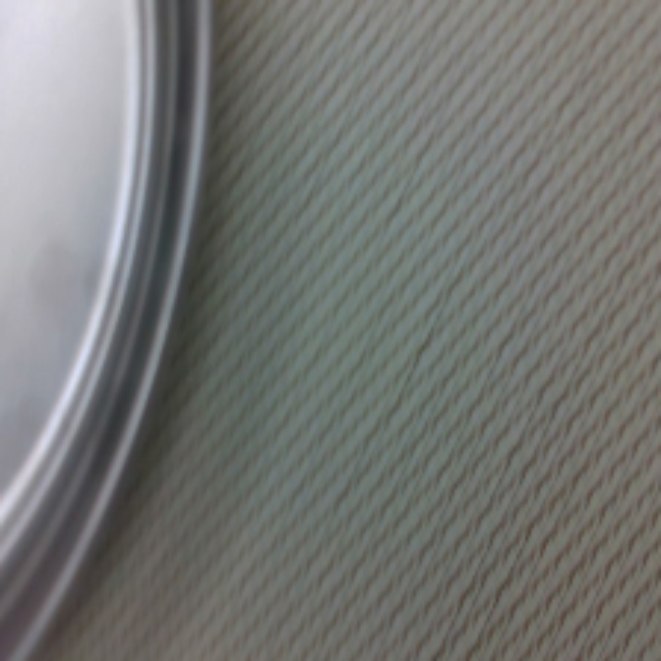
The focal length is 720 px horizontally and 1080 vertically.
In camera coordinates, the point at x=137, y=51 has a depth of 13.0 cm.
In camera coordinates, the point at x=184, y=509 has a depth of 12.7 cm.
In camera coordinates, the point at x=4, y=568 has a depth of 12.7 cm.
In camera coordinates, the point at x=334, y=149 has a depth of 12.7 cm.
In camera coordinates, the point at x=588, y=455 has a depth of 12.1 cm.
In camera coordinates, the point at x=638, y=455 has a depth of 12.0 cm.
